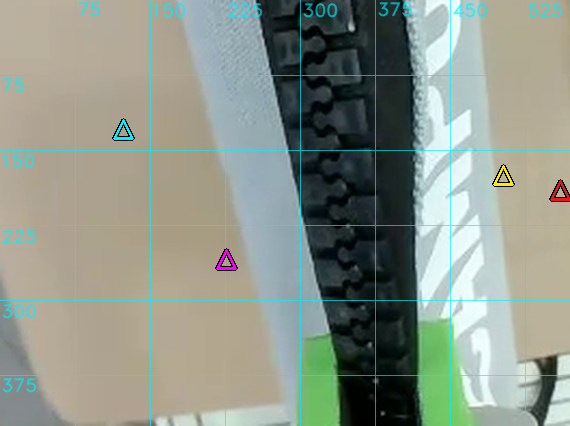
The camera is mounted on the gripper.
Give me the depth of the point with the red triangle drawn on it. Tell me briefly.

53.0 centimetres or so.

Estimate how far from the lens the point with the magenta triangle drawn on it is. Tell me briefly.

The point with the magenta triangle drawn on it sits about 55.3 centimetres away.

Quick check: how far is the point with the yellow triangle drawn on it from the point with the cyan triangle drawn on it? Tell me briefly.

I'd say 26.3 centimetres.

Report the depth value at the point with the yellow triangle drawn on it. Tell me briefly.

The point with the yellow triangle drawn on it sits about 52.6 centimetres away.

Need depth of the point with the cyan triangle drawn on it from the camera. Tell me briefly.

Roughly 51.8 centimetres from the viewpoint.

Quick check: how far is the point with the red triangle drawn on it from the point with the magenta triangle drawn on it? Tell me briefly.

It comes to 24.2 centimetres.

